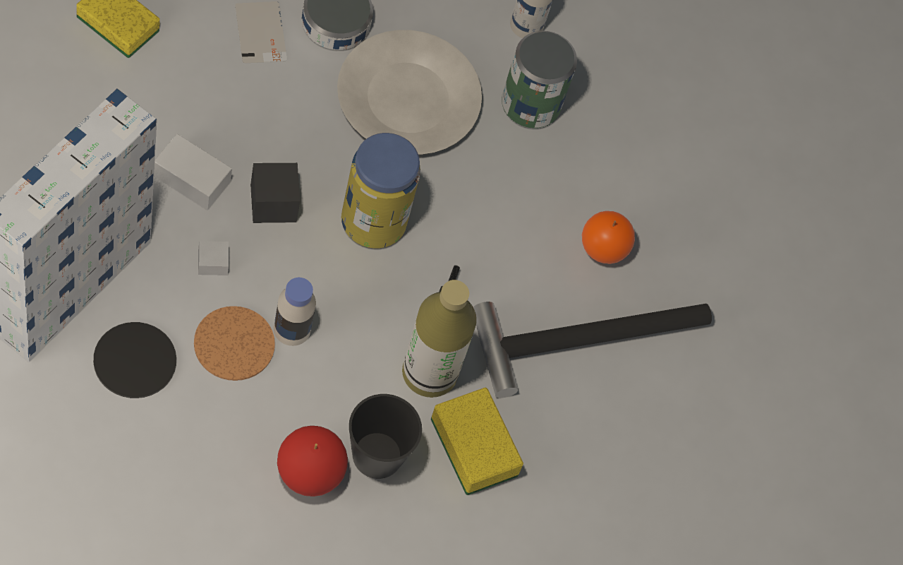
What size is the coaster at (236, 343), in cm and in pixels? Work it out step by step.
Actual size ~ 9.1 cm
Edge pixels: (194, 343), (274, 343)
Size in pixels = 274 - 194 = 80 px
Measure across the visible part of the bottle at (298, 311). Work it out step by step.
Actual size ~ 4.1 cm
Edge pixels: (277, 307), (313, 315)
Size in pixels = sqrt((313 - 277)**2 + (315 - 307)**2) = 37 px
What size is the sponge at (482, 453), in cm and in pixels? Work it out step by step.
Actual size ~ 10.7 cm
Edge pixels: (456, 397), (497, 484)
Size in pixels = sqrt((497 - 456)**2 + (484 - 397)**2) = 96 px
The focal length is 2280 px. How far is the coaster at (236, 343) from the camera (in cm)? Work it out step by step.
Distance from the camera = focal length * actual size / size in pixels = 2280 * 9.1 / 80 = 259.4 cm
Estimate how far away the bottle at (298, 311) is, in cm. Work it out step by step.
Distance from the camera = focal length * actual size / size in pixels = 2280 * 4.1 / 37 = 252.6 cm
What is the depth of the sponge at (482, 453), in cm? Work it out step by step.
Distance from the camera = focal length * actual size / size in pixels = 2280 * 10.7 / 96 = 254.1 cm
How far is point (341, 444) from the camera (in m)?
2.48
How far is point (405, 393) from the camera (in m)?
2.58
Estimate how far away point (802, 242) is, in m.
2.75
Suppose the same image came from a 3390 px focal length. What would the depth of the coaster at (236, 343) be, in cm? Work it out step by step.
Distance from the camera = focal length * actual size / size in pixels = 3390 * 9.1 / 80 = 385.6 cm
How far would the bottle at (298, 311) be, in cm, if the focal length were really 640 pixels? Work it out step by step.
Distance from the camera = focal length * actual size / size in pixels = 640 * 4.1 / 37 = 70.9 cm
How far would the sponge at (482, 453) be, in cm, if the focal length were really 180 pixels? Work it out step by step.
Distance from the camera = focal length * actual size / size in pixels = 180 * 10.7 / 96 = 20.1 cm
